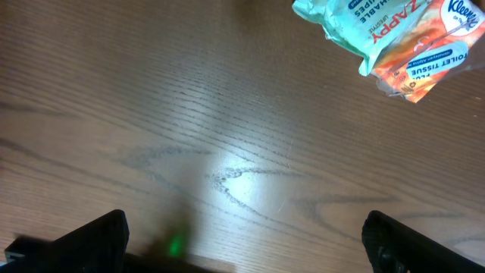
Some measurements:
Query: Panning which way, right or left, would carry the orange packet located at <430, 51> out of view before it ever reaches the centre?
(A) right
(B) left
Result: (B) left
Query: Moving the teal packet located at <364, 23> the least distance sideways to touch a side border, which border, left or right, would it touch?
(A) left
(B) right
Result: (B) right
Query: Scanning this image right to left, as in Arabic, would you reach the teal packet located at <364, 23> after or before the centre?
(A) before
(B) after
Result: (A) before
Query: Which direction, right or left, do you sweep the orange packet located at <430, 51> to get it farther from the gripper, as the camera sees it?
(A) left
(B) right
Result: (B) right
